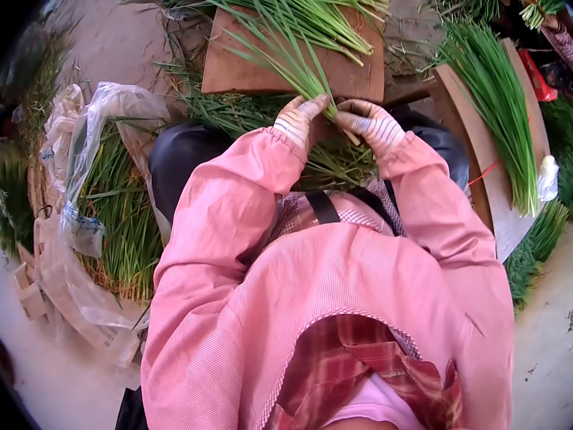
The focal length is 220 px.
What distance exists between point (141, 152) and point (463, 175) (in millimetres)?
692

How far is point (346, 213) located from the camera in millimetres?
323

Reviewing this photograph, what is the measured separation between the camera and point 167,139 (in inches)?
11.03

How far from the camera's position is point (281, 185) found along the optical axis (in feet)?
0.94

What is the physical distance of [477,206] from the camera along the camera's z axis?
0.43 metres

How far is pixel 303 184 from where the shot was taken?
20.89 inches

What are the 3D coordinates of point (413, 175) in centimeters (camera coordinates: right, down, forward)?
(17.1, -5.4, 25.8)

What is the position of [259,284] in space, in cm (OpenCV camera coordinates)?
(-2.4, 6.0, 18.3)

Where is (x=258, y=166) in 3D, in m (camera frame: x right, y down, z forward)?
(-0.037, -0.063, 0.279)

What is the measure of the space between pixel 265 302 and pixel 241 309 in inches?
1.37

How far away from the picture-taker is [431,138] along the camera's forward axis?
1.062ft

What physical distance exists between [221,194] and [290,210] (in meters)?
0.17

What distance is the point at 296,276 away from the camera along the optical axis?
210mm

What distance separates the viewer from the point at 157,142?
0.29 metres

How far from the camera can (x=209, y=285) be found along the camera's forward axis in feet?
0.73
